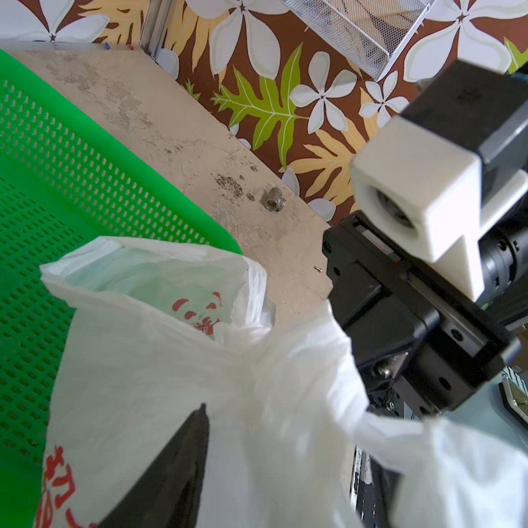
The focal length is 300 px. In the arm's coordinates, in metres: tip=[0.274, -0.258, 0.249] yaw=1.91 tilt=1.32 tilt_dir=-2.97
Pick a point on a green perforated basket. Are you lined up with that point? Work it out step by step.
Green perforated basket: at (4, 178)
Where the gripper would land if it went straight down: (293, 426)
Error right in the picture ≈ -0.225 m
Error up in the picture ≈ 0.250 m
Picture right, in the arm's axes = (cos(yaw), sin(yaw)) = (cos(1.91), sin(1.91)) = (-0.333, 0.943)
Picture up, in the arm's axes = (-sin(yaw), cos(yaw)) = (-0.943, -0.333)
Move = error right × picture right + error up × picture up = -0.225 × (-0.333, 0.943) + 0.250 × (-0.943, -0.333) = (-0.161, -0.295) m
Target = tip + move = (0.274, -0.258) + (-0.161, -0.295) = (0.113, -0.553) m
Length of the move = √((-0.161)² + (-0.295)²) = 0.336 m
Lined up (within 0.02 m)? 0.336 ≥ 0.02, so no
